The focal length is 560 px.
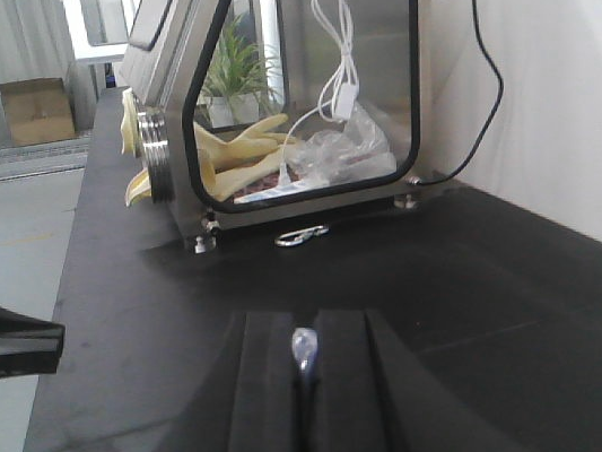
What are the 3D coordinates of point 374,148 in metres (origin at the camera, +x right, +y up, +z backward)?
(0.128, 0.135, -0.965)

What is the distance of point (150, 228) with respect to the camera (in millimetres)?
992

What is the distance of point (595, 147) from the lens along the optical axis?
77.2cm

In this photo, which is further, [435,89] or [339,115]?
[435,89]

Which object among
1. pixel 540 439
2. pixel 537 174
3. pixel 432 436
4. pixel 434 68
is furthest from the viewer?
pixel 434 68

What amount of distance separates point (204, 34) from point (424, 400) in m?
0.754

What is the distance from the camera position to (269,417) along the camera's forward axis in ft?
0.281

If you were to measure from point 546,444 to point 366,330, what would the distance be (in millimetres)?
421

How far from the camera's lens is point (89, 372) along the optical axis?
60.0 centimetres

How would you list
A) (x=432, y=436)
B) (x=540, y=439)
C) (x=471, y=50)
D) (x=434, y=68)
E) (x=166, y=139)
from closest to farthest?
(x=432, y=436) → (x=540, y=439) → (x=166, y=139) → (x=471, y=50) → (x=434, y=68)

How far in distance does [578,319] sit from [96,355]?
53.8 centimetres

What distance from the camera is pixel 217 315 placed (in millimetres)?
687

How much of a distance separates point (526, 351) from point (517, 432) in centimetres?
12.5

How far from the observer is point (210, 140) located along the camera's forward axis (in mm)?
1133

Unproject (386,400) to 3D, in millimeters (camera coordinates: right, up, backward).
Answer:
(14, -28, -92)

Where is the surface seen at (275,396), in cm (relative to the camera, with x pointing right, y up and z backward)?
(-0.4, -2.7, -9.1)

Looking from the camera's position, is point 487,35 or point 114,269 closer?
point 114,269

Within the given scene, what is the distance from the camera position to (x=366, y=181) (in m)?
0.948

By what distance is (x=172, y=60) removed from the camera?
772mm

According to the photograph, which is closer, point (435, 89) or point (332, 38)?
point (332, 38)

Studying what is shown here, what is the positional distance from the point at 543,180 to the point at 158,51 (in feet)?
2.028

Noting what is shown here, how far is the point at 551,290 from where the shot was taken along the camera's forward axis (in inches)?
27.23

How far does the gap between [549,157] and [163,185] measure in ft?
1.993
